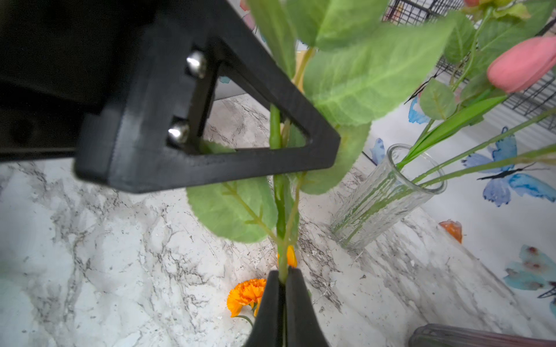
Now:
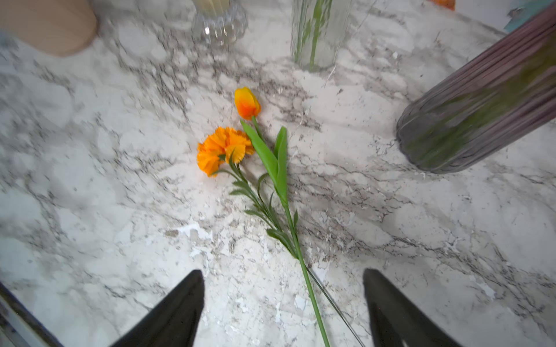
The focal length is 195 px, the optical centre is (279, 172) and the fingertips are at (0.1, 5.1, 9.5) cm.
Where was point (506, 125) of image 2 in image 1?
out of view
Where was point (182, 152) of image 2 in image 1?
[216, 275]
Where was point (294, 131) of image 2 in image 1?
[317, 299]
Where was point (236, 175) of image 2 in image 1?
[254, 324]
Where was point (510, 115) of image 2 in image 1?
out of view
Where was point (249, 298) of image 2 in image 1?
out of view
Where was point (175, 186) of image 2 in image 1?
[196, 309]
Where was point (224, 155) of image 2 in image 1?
[254, 303]
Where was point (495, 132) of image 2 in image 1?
out of view
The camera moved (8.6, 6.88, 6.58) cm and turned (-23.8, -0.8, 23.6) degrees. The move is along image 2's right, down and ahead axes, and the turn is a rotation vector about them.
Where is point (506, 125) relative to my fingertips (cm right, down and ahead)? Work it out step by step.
Match in image 1: out of view, so can't triangulate
Estimated depth ≈ 16.9 cm
Right of the camera ≈ 19.8 cm
Down from the camera ≈ -3.8 cm
Offset = (right, down, depth) - fingertips = (19.8, -3.8, 16.9) - (0.1, 5.1, 9.5) = (19.7, -8.9, 7.4) cm
Would closing now pinch that exact spot? no
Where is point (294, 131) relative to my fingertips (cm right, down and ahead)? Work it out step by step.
Match in image 1: (317, 299)
Lens distortion: small, but non-square pixels can throw off triangulation
Estimated depth ≈ 28.7 cm
Right of the camera ≈ 2.2 cm
Down from the camera ≈ -5.7 cm
Offset = (right, down, depth) - fingertips = (2.2, -5.7, 28.7) - (0.1, 5.1, 9.5) = (2.1, -10.8, 19.2) cm
Would closing now pinch that exact spot? no
